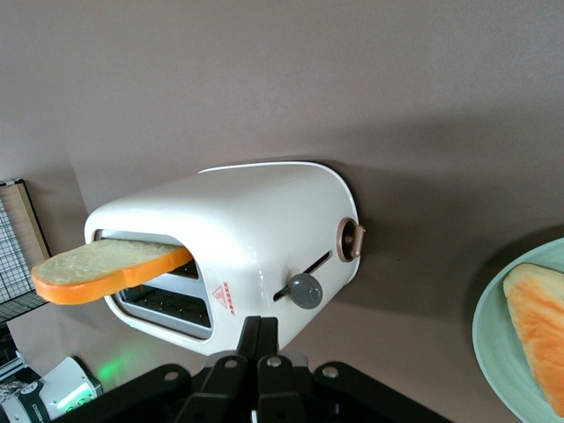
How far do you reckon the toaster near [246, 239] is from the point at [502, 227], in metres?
About 0.203 metres apart.

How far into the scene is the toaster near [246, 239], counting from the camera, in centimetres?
Roughly 21.3 centimetres.

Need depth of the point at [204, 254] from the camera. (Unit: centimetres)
Estimated at 22.4 centimetres.

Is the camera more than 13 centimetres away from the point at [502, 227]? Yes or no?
Yes

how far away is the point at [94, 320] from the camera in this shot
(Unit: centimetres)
Maybe 80.9 centimetres.

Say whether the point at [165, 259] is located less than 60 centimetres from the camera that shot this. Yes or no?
Yes

